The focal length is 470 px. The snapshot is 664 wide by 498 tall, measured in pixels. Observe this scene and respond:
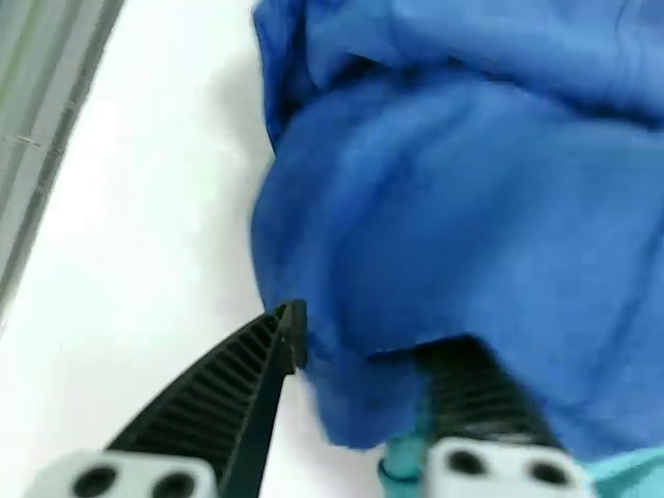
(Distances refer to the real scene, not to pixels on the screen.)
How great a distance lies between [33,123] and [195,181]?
11.5 cm

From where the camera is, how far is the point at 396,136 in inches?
6.22

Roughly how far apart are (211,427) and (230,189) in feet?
0.59

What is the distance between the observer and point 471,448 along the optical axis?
0.08 meters

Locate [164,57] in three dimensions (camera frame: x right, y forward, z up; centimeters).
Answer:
(-9.7, 27.2, 11.0)

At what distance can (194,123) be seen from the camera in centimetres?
26.3

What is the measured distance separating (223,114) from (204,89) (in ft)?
0.06

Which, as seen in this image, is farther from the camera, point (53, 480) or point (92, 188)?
point (92, 188)

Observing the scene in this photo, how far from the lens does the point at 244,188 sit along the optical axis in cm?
25.1

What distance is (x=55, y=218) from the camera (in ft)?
0.94

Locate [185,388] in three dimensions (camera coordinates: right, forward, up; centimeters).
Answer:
(-3.0, 9.5, -2.9)

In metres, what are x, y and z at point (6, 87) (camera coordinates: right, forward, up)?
(-0.189, 0.273, 0.093)

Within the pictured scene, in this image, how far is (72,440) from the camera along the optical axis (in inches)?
10.66

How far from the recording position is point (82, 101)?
0.29 metres

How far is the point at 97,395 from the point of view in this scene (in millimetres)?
268

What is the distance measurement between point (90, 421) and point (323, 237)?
0.658 feet

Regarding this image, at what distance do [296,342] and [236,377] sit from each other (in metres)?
0.02

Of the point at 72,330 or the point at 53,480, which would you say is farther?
the point at 72,330

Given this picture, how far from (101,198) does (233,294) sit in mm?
104

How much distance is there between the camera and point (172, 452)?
0.08 m
